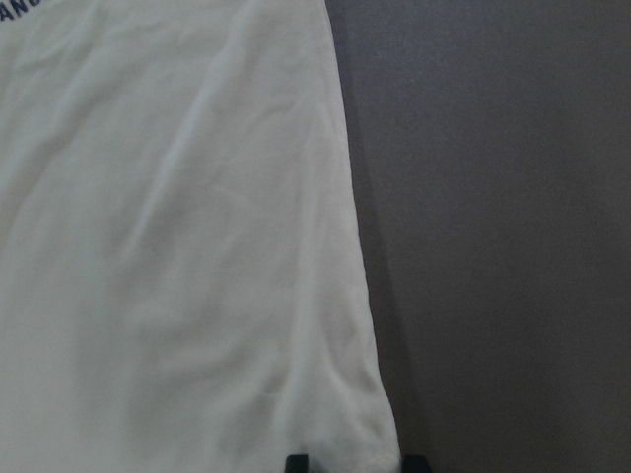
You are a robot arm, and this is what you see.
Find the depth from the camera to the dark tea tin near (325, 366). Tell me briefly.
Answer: I can't spot any dark tea tin.
